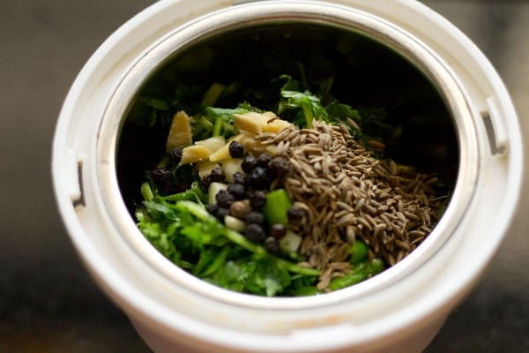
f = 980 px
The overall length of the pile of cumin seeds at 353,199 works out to 5.2 centimeters.
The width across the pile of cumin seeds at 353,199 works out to 3.5 centimeters.
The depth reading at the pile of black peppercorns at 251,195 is 26.2 centimeters.
